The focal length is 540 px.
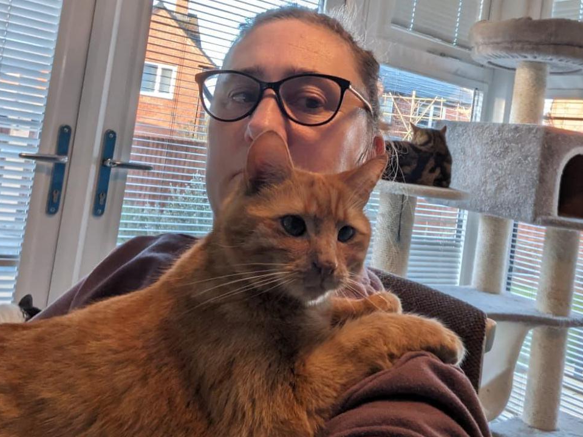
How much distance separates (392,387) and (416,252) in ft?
10.7

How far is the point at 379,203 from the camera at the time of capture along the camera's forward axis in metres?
3.02

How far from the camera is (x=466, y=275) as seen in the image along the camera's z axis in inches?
162

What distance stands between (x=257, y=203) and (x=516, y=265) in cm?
356

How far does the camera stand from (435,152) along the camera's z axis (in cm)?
296

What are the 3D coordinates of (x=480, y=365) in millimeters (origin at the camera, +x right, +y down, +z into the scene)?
(349, 273, 1027)

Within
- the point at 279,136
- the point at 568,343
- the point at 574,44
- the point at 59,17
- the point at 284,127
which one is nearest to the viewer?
the point at 279,136

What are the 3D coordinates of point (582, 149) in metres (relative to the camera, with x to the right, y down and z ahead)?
(1.52, -0.36, 2.93)

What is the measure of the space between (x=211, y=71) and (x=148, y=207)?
144 cm

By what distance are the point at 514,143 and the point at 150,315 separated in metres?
2.58

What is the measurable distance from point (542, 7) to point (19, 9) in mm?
3426

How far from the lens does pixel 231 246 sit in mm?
920

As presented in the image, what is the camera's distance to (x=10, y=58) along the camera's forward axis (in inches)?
87.6

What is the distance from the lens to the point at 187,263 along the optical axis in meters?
0.98

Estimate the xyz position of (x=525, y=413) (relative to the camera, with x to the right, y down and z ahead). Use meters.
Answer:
(1.43, 1.19, 3.41)

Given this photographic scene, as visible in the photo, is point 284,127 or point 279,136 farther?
point 284,127

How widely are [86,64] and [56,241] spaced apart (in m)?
0.82

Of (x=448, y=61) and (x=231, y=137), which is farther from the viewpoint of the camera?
(x=448, y=61)

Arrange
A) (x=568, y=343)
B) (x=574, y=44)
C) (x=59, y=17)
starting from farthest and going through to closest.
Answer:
(x=568, y=343), (x=574, y=44), (x=59, y=17)

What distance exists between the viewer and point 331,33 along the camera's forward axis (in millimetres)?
1331

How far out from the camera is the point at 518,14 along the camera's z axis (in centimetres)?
395

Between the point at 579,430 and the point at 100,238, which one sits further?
the point at 579,430

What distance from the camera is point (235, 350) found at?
0.81 m
